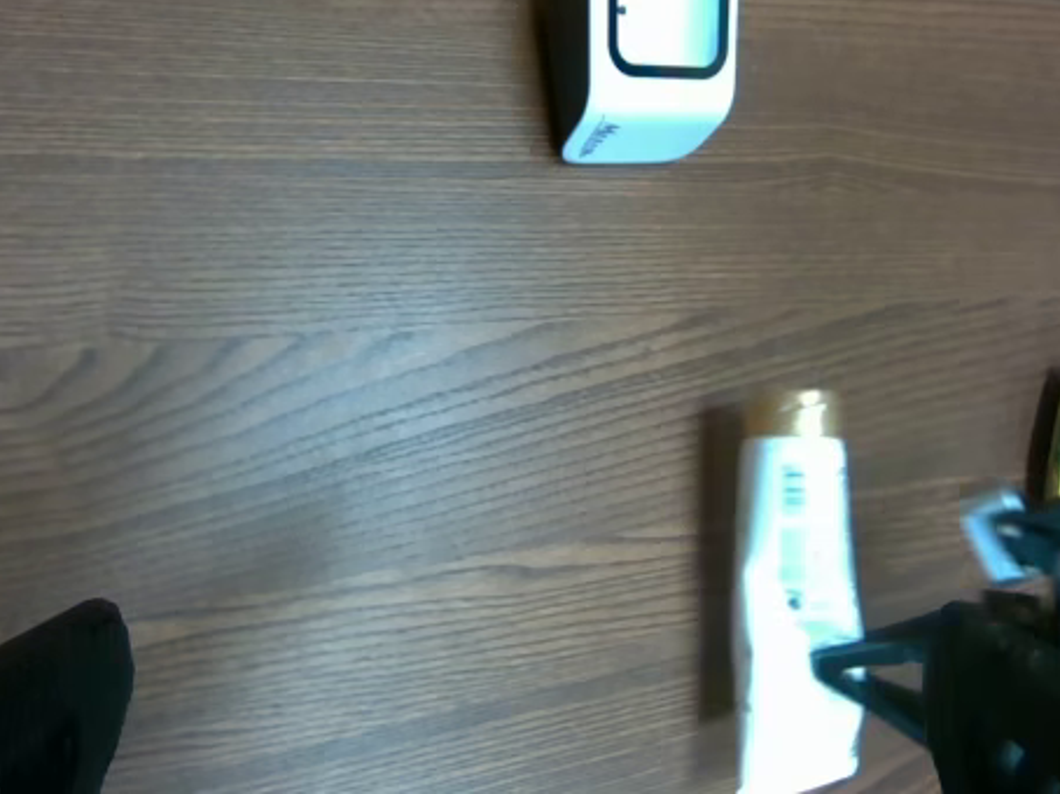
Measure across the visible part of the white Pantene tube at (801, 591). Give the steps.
Actual size ≈ 6.4 cm
Endpoints: (736, 591), (855, 591)
Size in the image = 855 - 736 = 119 px
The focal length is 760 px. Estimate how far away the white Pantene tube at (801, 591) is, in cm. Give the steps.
Distance from the camera = focal length × actual size / size in the image = 760 × 6.4 / 119 = 40.9 cm
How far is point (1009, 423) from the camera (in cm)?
53.9
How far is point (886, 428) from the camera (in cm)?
49.7
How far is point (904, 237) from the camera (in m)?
0.52
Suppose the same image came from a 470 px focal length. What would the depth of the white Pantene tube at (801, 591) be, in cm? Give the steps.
Distance from the camera = focal length × actual size / size in the image = 470 × 6.4 / 119 = 25.3 cm
